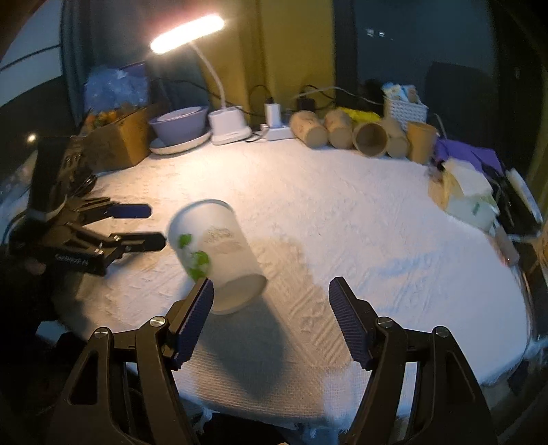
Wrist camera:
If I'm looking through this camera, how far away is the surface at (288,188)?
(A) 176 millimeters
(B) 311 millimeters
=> B
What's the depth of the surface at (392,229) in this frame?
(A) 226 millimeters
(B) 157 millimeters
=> A
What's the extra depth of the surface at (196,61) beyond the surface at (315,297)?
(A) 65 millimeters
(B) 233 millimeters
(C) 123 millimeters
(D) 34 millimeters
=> B
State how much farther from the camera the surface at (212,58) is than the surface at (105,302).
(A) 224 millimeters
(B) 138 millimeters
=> A
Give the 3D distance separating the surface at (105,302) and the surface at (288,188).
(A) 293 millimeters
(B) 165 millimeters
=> A
